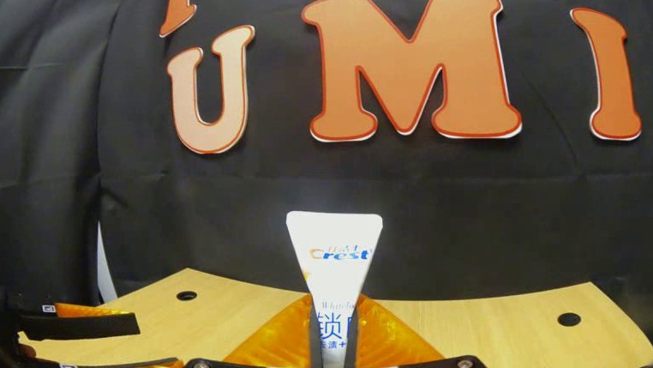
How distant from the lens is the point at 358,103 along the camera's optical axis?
452mm

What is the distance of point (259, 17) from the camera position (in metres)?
0.486

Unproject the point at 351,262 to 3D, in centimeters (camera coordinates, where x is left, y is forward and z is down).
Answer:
(-1.3, 13.6, 4.6)

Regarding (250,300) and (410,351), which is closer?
(410,351)

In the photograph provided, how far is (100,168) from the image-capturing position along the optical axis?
65.4 cm

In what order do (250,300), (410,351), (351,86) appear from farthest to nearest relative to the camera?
(250,300) > (351,86) > (410,351)

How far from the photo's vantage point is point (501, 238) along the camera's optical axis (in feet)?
1.366

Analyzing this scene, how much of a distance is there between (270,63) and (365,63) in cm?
20.0

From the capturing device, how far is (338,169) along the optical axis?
50.0cm

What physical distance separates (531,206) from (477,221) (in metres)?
0.108

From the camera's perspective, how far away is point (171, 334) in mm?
430

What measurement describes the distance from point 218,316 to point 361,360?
582mm

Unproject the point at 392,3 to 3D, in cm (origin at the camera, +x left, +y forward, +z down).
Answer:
(-11.8, 38.1, -36.9)

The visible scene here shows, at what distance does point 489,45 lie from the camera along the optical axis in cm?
33.6

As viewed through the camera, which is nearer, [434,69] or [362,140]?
[434,69]

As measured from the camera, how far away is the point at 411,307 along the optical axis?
51.1cm

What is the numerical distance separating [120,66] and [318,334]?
3.355 feet

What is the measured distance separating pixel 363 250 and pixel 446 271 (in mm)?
427

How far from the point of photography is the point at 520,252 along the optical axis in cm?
40.6

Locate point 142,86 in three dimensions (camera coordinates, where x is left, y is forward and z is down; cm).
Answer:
(57.3, 65.7, -33.8)

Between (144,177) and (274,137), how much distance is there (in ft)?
1.602

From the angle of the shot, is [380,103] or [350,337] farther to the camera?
[380,103]

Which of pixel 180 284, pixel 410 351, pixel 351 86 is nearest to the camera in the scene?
pixel 410 351
